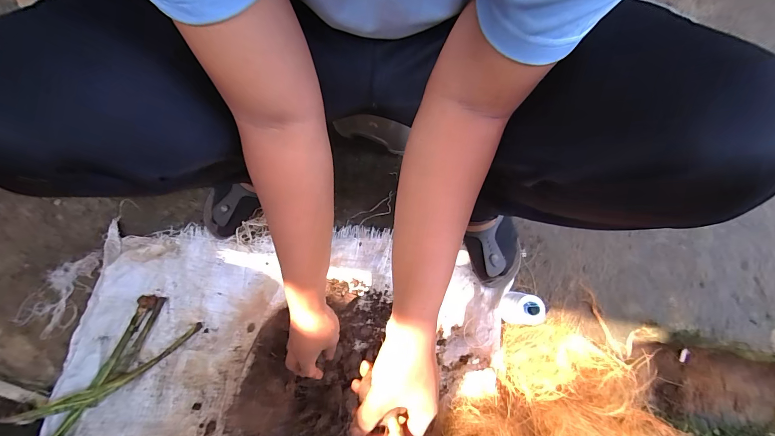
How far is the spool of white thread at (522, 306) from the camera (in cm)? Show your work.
Edges: (498, 309), (546, 309)
Real size: about 8.7 cm
Size in pixels = 546 - 498 = 48 px
Focal length: about 330 px
Distance from the camera = focal length * real size / size in pixels = 330 * 8.7 / 48 = 59.8 cm
